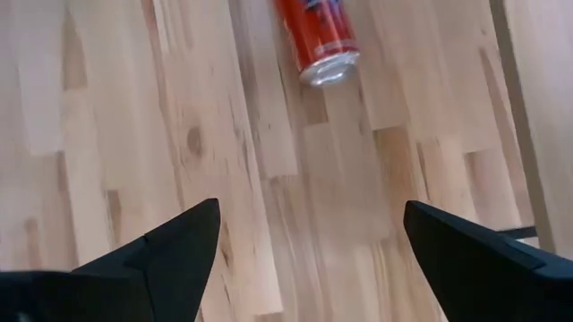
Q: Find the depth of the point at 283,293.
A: Approx. 31.2 centimetres
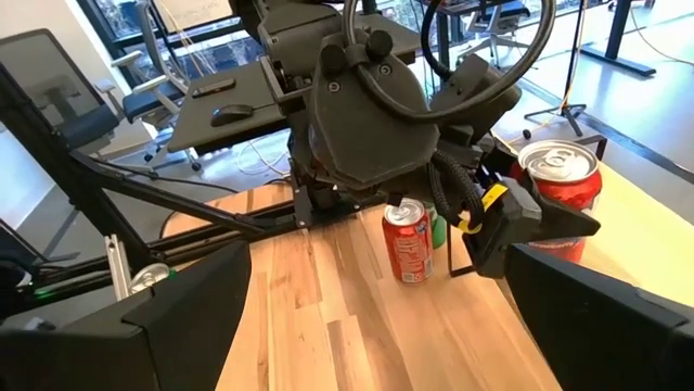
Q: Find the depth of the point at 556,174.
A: Approx. 25.7 centimetres
